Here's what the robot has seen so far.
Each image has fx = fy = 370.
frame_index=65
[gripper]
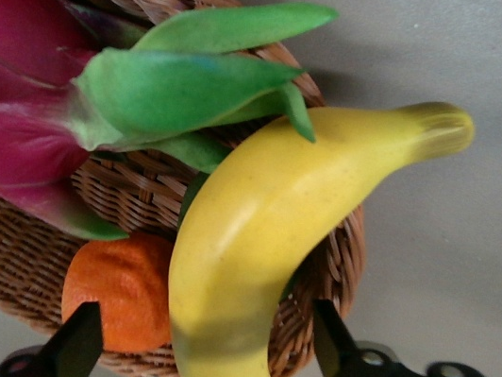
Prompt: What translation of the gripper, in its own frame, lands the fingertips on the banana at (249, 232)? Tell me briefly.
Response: The banana at (249, 232) is 0.6 in right, 1.9 in up and 1.9 in back.

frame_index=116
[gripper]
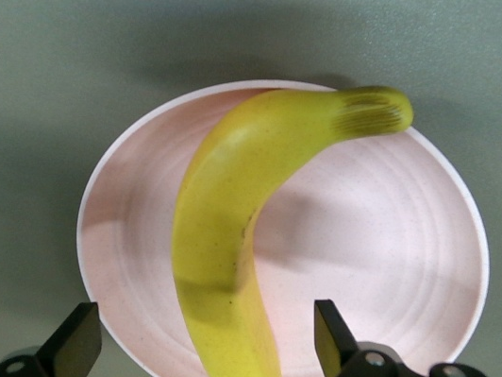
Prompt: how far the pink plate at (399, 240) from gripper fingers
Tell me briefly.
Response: Looks like 3.8 in.

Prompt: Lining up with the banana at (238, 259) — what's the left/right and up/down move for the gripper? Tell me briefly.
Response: Go 0.6 in right and 0.9 in up.

